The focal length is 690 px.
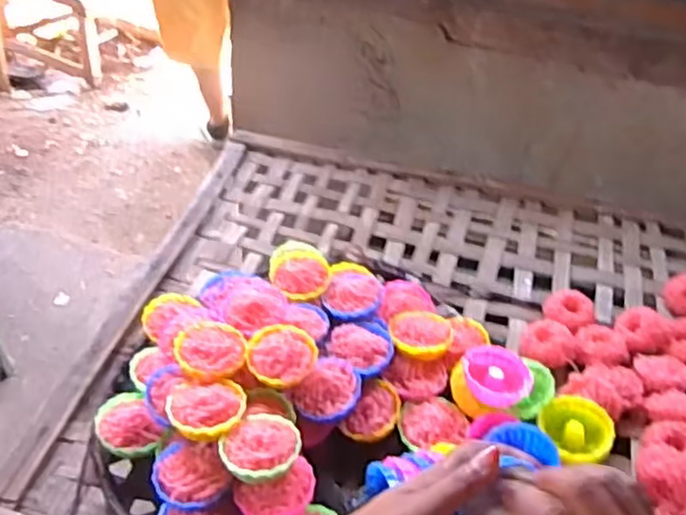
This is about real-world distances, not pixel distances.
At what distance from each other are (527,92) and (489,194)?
0.202 meters

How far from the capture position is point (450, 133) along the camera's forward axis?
3.596ft

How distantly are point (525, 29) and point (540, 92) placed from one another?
0.093 m

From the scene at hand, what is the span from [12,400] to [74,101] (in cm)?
131.9

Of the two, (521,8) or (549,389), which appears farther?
(521,8)

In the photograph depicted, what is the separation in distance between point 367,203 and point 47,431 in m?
0.460

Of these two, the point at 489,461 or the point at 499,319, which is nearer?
the point at 489,461

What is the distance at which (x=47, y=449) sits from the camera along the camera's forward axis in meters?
0.604

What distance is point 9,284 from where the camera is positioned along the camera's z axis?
1651 mm

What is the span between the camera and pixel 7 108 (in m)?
2.310

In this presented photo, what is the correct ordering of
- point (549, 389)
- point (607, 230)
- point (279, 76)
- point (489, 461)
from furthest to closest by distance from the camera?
point (279, 76), point (607, 230), point (549, 389), point (489, 461)

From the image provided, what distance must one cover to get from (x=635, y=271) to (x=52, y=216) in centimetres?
156.8

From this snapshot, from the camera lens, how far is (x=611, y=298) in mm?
776

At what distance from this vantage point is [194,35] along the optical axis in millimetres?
1967

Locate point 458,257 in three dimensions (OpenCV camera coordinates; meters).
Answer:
(0.138, -0.001, 0.828)

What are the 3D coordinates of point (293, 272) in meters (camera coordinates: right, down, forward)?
(-0.050, 0.016, 0.709)

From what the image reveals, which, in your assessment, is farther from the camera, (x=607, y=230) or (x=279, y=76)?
(x=279, y=76)

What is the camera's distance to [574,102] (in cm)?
98.9

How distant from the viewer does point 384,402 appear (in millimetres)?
621

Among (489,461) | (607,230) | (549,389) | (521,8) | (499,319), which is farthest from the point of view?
(521,8)

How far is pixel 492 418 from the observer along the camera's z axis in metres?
0.599

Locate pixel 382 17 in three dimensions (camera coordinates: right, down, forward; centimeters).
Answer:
(5.9, -35.5, 102.2)

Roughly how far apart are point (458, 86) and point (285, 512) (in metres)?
0.725
